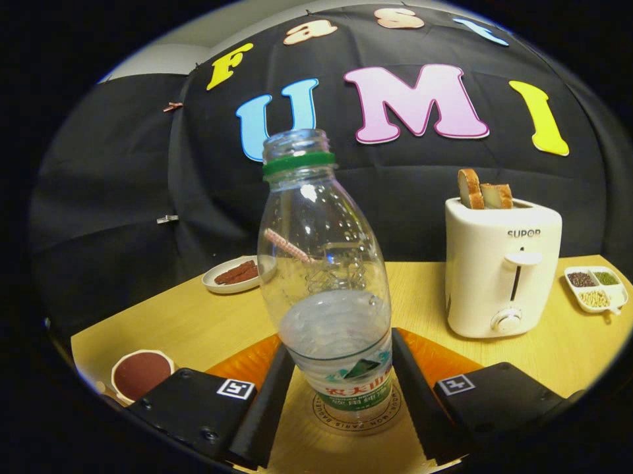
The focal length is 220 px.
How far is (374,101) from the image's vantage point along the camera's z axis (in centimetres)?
42.9

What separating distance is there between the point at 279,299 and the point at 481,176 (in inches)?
20.39

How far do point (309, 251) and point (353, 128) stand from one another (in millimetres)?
519

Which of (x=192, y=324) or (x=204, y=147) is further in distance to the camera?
(x=204, y=147)

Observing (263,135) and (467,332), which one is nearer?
(467,332)

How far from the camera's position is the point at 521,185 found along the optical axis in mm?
323

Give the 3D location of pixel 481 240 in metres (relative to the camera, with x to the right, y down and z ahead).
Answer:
(0.132, 0.002, 0.138)

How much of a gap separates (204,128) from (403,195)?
85.8cm

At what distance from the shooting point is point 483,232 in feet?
0.444

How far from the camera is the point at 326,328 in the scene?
0.274 ft

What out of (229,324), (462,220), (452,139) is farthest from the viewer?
(452,139)

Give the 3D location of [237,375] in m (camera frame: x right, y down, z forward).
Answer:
(-0.043, 0.077, 0.081)

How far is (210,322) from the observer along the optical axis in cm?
32.1

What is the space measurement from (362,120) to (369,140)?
69mm

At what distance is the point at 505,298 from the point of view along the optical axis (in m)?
0.130

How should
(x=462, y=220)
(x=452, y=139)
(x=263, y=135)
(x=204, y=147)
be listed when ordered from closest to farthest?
(x=462, y=220) < (x=452, y=139) < (x=263, y=135) < (x=204, y=147)

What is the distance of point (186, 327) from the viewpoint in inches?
12.18

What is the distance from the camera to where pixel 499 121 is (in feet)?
0.990

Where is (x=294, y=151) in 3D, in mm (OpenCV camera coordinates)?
(-10, -39, 80)

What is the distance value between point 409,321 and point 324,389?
177mm

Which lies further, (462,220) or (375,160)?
(375,160)

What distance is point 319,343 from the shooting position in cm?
8.5

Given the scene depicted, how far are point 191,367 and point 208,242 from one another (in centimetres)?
74.1
